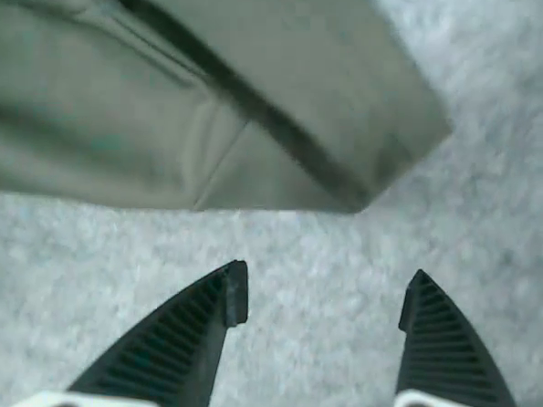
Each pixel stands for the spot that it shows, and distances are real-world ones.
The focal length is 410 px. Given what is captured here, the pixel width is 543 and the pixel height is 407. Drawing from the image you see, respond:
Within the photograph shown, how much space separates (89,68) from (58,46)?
0.012m

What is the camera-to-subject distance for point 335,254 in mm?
169

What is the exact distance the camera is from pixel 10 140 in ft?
0.496

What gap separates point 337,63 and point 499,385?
0.345 ft

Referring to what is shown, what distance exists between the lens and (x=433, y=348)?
0.092m

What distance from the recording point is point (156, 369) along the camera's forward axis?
3.39 inches

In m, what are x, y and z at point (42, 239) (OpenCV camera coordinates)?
(-0.093, 0.015, 0.169)

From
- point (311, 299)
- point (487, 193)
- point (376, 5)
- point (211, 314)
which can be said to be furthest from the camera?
point (311, 299)

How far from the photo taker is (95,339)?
0.621 feet

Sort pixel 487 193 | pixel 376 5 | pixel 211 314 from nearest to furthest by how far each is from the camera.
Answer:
pixel 211 314 → pixel 376 5 → pixel 487 193

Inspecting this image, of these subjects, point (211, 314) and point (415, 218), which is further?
point (415, 218)

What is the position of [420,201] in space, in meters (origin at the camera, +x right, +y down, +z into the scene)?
(0.058, -0.001, 0.159)

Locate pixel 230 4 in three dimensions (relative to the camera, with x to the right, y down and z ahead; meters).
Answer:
(-0.013, -0.064, 0.134)

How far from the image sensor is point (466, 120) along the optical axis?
14.7cm

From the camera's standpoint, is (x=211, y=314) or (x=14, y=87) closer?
(x=211, y=314)

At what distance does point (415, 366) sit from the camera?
0.285 feet

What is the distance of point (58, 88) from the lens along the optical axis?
145 millimetres

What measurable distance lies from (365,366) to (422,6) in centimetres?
15.2

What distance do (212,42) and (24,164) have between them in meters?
0.084

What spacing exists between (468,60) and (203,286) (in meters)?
0.114

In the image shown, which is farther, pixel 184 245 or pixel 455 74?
pixel 184 245

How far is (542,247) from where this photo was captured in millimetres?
166

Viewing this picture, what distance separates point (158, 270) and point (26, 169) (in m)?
0.063
